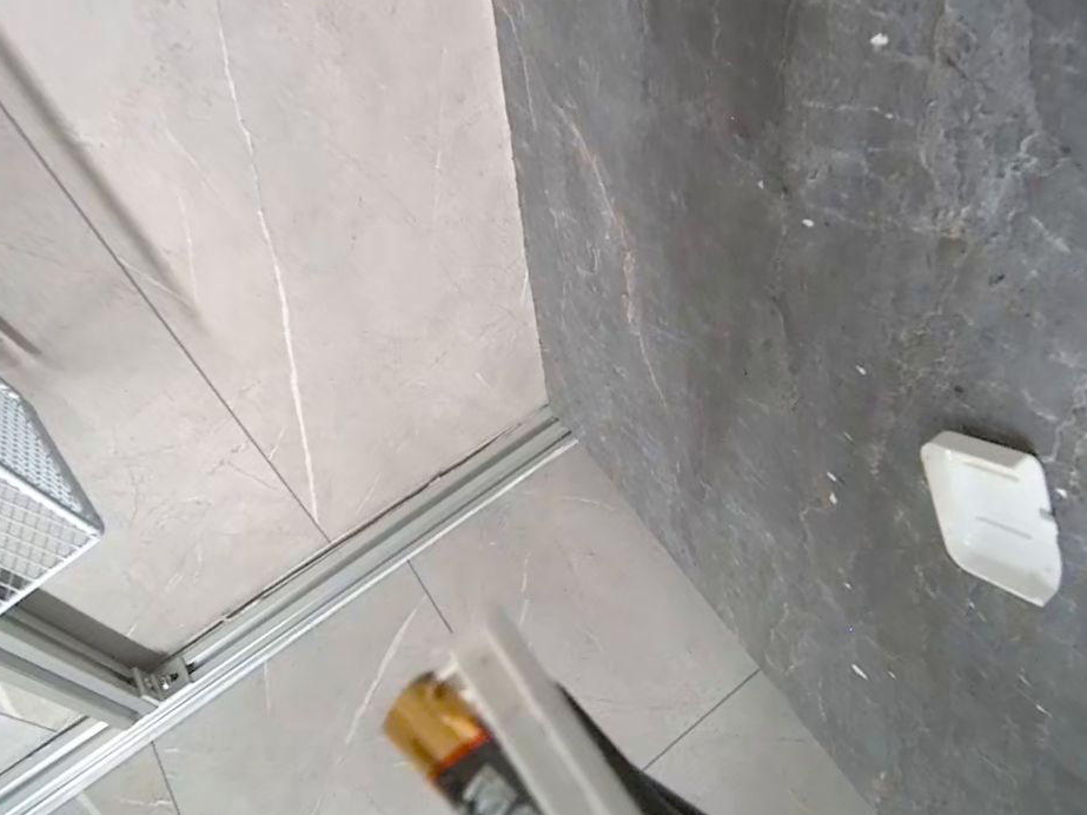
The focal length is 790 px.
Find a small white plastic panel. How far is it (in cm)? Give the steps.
Location: (991, 512)
Edges: (940, 531), (1051, 502)
Span in the image = √((1051 − 940)² + (531 − 502)²) = 115 px
True span ≈ 3.8 cm
Depth = focal length × true span / span in the image = 790 × 3.8 / 115 = 26.1 cm
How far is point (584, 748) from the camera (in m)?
0.091
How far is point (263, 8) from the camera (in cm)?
37.3
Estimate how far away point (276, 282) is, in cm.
48.3
